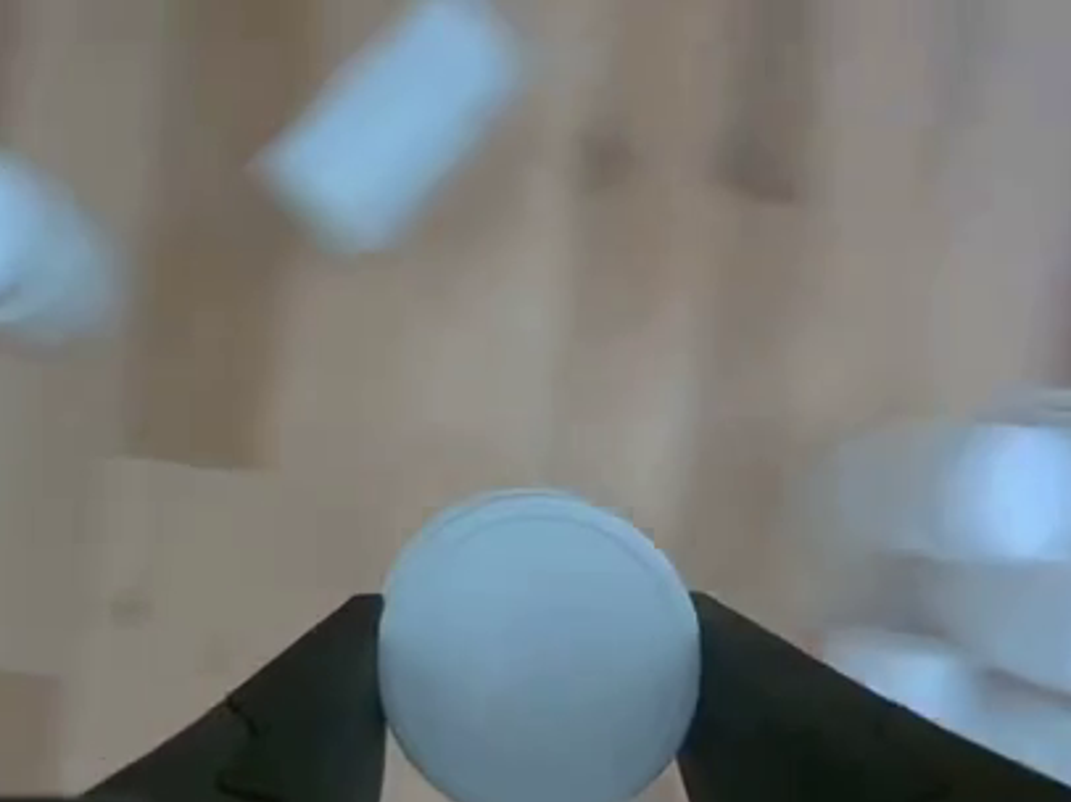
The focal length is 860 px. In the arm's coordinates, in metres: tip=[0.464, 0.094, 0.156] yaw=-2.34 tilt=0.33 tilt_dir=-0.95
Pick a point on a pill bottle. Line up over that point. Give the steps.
Pill bottle: at (539, 655)
Spot straight below the gripper: (529, 626)
Offset right in the picture ≈ -0.002 m
Offset up in the picture ≈ 0.001 m
Picture right, in the arm's axes = (cos(yaw), sin(yaw)) = (cos(-2.34), sin(-2.34)) = (-0.696, -0.718)
Picture up, in the arm's axes = (-sin(yaw), cos(yaw)) = (0.718, -0.696)
Move = offset right × picture right + offset up × picture up = -0.002 × (-0.696, -0.718) + 0.001 × (0.718, -0.696) = (0.002, 0.001) m
Target = tip + move = (0.464, 0.094) + (0.002, 0.001) = (0.466, 0.095) m
Distance to move = √(0.002² + 0.001²) = 0.002 m
Already lined up (within 0.02 m)? 0.002 < 0.02, so yes
